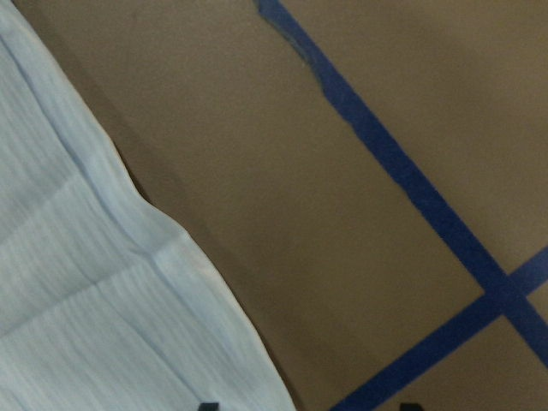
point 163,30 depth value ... 0.167 m
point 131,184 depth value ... 0.169 m
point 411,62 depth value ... 0.151 m
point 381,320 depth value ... 0.156 m
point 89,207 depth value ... 0.175 m
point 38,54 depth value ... 0.174 m
